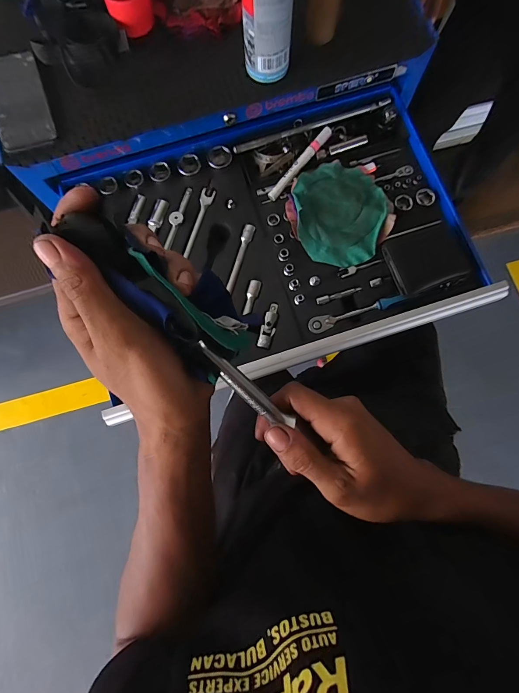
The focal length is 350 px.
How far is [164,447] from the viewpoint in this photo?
24.1 centimetres

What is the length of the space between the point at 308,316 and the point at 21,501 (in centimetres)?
148.9

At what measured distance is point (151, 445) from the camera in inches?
9.57

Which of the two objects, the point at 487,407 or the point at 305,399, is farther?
the point at 487,407

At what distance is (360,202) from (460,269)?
0.598 feet

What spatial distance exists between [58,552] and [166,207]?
4.993 ft

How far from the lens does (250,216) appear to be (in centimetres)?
57.2

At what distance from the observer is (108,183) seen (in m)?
0.574

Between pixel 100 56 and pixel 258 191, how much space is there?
0.310 meters

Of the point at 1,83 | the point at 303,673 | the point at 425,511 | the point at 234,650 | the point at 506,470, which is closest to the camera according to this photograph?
the point at 303,673

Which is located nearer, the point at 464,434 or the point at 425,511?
the point at 425,511

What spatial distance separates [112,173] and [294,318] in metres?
0.391

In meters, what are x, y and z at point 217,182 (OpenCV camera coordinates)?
(-0.071, -0.277, 0.583)

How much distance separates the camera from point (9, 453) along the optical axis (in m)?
1.419

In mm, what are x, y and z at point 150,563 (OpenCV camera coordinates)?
(-90, 179, 288)

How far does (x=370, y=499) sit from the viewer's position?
0.252 meters

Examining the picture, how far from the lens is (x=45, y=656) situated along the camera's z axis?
4.306 ft

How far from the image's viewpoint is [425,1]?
79.5 centimetres

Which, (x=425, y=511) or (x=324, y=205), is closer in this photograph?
(x=425, y=511)

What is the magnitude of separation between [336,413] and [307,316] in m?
0.299

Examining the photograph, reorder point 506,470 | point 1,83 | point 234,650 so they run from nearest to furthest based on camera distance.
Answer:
point 234,650, point 1,83, point 506,470

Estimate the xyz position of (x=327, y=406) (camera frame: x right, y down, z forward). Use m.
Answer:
(0.050, 0.044, 0.255)

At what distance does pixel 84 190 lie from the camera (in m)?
0.201
